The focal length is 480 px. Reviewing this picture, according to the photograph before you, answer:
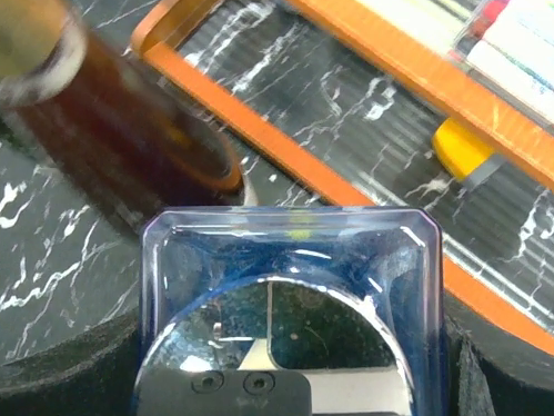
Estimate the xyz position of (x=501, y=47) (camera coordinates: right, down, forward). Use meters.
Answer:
(0.105, -0.075, 0.218)

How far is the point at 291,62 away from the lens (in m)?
0.41

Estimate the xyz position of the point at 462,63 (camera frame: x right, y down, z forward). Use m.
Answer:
(0.088, -0.068, 0.222)

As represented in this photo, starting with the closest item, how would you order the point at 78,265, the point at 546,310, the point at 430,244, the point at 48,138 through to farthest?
the point at 430,244, the point at 48,138, the point at 546,310, the point at 78,265

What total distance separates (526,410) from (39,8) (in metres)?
0.13

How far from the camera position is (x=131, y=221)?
0.21 m

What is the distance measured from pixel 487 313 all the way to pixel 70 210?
1.064 ft

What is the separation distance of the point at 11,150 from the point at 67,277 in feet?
0.38

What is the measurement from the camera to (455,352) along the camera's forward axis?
0.293 ft

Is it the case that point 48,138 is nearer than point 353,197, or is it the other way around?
point 48,138

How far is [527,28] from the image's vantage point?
21.9 centimetres

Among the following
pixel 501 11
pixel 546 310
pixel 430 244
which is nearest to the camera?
pixel 430 244

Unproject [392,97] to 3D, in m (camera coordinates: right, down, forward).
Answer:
(0.095, -0.090, 0.391)

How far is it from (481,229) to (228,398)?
1.085 ft

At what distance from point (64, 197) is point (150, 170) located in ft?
0.79

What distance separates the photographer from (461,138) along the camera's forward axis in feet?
1.12

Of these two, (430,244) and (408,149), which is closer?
(430,244)

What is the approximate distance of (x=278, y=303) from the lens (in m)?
0.08

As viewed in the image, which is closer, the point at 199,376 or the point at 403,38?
the point at 199,376

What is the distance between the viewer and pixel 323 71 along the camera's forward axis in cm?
40.2

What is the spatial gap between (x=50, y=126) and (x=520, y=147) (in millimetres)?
189

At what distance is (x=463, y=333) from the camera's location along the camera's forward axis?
90mm

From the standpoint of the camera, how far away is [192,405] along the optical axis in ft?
0.25
